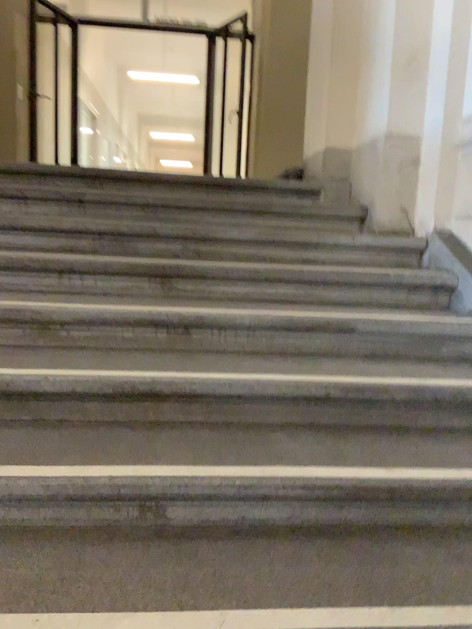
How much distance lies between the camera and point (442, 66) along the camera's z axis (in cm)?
230

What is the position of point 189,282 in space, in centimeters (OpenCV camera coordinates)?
(-19, -12, 211)

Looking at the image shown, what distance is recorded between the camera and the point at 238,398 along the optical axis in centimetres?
155

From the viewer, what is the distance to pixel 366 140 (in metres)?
2.89

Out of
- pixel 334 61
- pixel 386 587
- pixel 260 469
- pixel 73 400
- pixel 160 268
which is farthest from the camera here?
pixel 334 61

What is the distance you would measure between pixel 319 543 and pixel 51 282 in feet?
4.45

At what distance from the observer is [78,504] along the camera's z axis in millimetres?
1229

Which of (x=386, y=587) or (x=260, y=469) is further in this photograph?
(x=260, y=469)

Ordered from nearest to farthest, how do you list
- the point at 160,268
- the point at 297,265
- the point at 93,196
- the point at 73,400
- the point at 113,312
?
1. the point at 73,400
2. the point at 113,312
3. the point at 160,268
4. the point at 297,265
5. the point at 93,196

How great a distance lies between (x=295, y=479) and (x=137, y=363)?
2.10 feet

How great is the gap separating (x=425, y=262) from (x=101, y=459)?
5.65 feet

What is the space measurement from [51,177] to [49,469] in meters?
1.94

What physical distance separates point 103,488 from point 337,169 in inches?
94.9

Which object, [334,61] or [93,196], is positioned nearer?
[93,196]

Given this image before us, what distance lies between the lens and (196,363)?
5.49ft

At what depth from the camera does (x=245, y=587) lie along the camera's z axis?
3.50 feet

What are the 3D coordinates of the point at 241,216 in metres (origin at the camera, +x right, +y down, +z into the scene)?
(0.02, -0.48, 2.65)

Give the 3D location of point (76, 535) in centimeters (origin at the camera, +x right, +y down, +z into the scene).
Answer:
(-37, 51, 122)

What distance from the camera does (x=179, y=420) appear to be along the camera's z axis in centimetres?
154

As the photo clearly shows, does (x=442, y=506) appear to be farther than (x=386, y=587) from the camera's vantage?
Yes

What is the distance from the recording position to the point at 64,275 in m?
2.07

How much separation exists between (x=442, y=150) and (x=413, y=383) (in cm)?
127

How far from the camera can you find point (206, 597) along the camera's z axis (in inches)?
40.7
